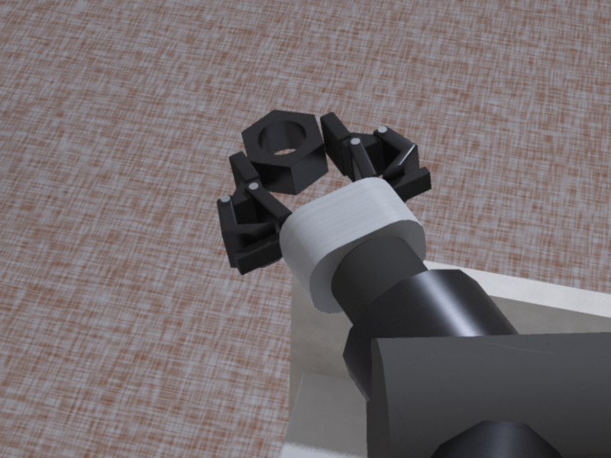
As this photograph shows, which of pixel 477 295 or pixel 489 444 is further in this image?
pixel 477 295

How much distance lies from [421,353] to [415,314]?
0.032m

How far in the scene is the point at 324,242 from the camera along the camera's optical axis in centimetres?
57.6

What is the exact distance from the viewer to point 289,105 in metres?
2.111

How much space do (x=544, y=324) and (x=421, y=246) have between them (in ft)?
0.919

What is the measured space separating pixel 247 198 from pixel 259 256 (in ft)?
0.102

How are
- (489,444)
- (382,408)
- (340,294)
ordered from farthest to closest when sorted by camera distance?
(340,294) > (382,408) > (489,444)

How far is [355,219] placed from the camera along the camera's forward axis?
582 millimetres

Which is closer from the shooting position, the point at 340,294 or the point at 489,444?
the point at 489,444

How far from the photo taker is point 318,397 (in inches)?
36.72

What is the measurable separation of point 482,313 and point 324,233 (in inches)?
3.45

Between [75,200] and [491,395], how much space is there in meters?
1.531

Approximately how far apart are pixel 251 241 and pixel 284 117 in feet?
0.268

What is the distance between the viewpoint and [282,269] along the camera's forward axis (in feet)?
6.107

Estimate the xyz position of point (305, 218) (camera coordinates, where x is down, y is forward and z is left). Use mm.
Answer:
(-5, 588, 0)

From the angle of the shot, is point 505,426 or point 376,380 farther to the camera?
point 376,380

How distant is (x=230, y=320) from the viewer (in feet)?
5.886

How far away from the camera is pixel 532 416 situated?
0.478 m

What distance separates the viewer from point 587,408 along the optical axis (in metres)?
0.479

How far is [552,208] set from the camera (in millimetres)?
1960

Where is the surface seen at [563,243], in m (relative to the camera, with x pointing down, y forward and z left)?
(0.022, 1.910, -0.383)

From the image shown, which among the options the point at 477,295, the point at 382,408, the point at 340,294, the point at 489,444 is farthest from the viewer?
the point at 340,294

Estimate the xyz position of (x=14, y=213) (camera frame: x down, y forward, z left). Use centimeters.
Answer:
(-2.3, 192.7, 43.7)
